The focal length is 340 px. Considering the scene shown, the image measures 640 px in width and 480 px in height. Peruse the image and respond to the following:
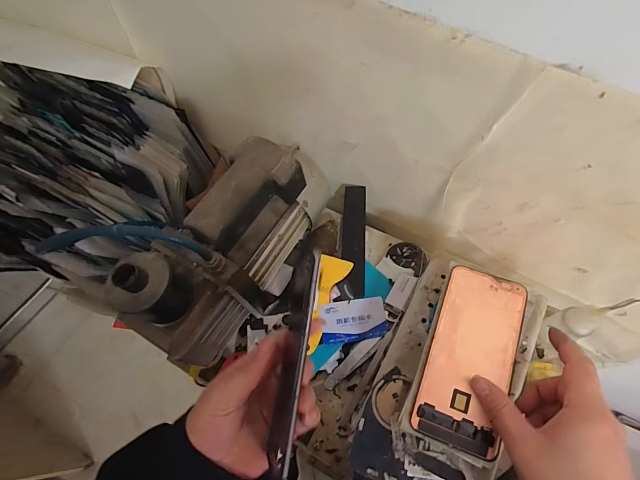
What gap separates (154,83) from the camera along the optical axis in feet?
2.067

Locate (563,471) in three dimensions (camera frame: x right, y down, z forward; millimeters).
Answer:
(161, 153, 206)

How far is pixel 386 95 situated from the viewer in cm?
39.5

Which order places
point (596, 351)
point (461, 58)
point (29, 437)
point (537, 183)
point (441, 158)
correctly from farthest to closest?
point (29, 437), point (596, 351), point (441, 158), point (537, 183), point (461, 58)

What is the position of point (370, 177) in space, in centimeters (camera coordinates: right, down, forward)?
(7.9, -9.5, 52.9)

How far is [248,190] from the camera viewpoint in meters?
0.355

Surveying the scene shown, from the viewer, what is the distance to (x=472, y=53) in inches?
12.01

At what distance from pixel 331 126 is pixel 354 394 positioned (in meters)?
0.356

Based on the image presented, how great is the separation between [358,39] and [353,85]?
0.053 metres

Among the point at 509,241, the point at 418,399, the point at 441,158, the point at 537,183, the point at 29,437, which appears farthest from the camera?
the point at 29,437

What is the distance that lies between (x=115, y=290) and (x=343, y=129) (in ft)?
1.085

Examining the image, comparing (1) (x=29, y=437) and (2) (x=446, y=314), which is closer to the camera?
(2) (x=446, y=314)

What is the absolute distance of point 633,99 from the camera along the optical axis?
0.877 feet

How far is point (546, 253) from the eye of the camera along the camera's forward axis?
448 mm

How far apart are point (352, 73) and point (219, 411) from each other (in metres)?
0.363

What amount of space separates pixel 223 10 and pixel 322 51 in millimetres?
148

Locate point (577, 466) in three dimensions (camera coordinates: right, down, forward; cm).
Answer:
(16.9, 14.8, 20.4)

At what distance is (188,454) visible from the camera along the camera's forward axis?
1.088ft

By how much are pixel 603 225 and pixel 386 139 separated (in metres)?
0.271

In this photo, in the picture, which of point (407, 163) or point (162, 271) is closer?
point (162, 271)

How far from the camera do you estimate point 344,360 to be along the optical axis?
0.426 m

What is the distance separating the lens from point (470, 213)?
1.530ft

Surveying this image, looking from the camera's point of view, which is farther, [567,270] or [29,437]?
[29,437]
